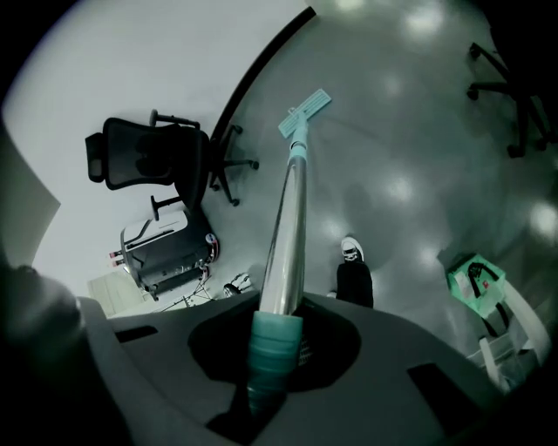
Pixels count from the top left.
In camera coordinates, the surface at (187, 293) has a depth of 2150 mm.
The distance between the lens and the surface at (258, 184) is 1014 mm.
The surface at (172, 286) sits 1692 mm from the camera.
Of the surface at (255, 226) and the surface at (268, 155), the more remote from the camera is the surface at (255, 226).
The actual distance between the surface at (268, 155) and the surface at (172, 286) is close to 2399 mm.
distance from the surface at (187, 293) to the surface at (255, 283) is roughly 1920 mm
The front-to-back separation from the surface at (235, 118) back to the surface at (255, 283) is 329 mm.
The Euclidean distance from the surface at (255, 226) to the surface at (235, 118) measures 1038 mm.
